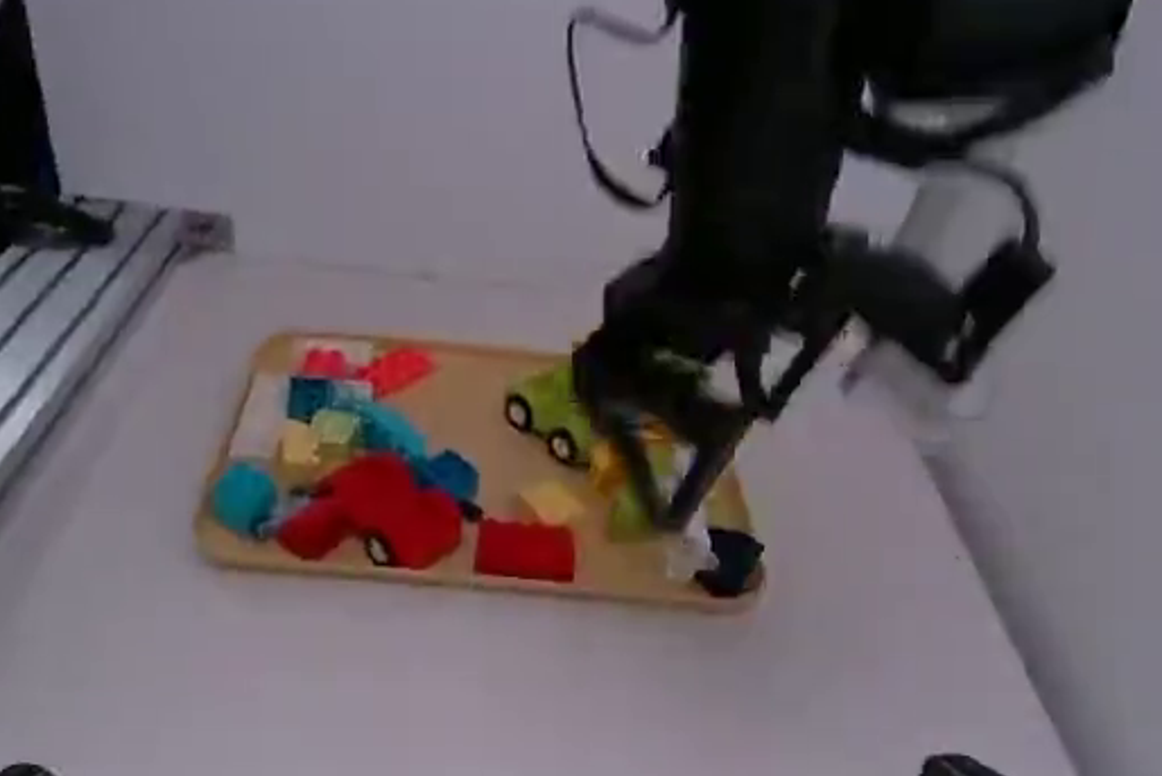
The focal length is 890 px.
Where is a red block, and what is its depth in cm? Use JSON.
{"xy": [530, 550], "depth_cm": 57.2}
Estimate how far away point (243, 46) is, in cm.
74.2
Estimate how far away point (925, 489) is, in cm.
70.4
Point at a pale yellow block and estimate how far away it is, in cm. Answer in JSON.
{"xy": [548, 501], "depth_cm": 61.2}
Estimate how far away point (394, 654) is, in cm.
52.7
